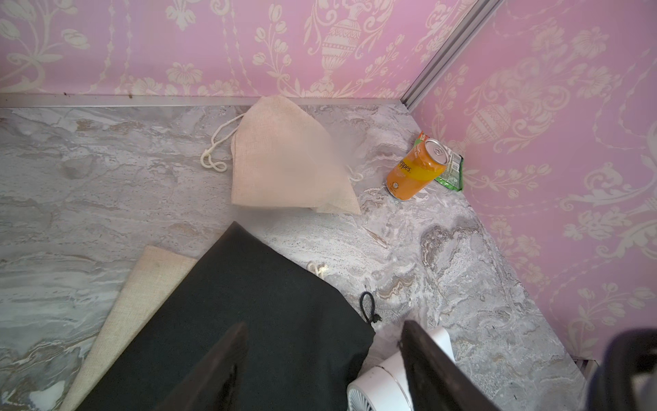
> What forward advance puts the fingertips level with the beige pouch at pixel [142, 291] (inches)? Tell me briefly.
Looks like 4.7 inches.
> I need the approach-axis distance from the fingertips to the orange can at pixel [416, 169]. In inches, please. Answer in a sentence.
I'd say 12.9 inches.
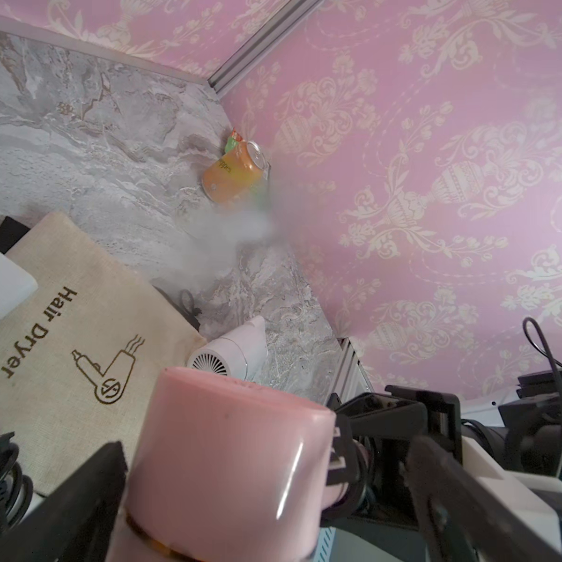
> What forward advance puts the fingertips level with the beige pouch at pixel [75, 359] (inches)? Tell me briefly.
Looks like 7.0 inches.
